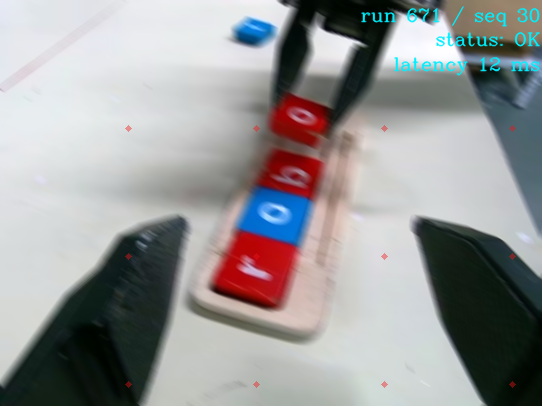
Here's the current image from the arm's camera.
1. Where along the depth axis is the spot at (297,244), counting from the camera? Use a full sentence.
The spot at (297,244) sits 16.3 cm from the camera.
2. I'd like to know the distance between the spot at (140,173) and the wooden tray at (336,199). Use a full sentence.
The distance from the spot at (140,173) to the wooden tray at (336,199) is 11.8 cm.
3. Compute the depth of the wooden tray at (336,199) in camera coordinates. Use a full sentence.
From where the picture was taken, the wooden tray at (336,199) is about 18.9 cm away.
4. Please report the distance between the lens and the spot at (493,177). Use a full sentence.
In this image, the depth of the spot at (493,177) is roughly 21.1 cm.
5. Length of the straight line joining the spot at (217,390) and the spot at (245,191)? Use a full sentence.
distance from the spot at (217,390) to the spot at (245,191) is roughly 10.2 cm
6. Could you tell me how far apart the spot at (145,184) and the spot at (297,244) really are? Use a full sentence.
The spot at (145,184) and the spot at (297,244) are 9.9 cm apart.
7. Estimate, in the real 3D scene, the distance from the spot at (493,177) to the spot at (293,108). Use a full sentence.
As the crow flies, the spot at (493,177) to the spot at (293,108) is 13.5 cm.
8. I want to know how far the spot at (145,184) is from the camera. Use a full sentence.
The camera is separated from the spot at (145,184) by 19.8 cm.
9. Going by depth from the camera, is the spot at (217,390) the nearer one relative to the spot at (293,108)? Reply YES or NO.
YES
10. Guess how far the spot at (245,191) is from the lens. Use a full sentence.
In this image, the depth of the spot at (245,191) is roughly 19.1 cm.
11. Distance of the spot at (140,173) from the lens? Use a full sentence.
The spot at (140,173) sits 20.4 cm from the camera.
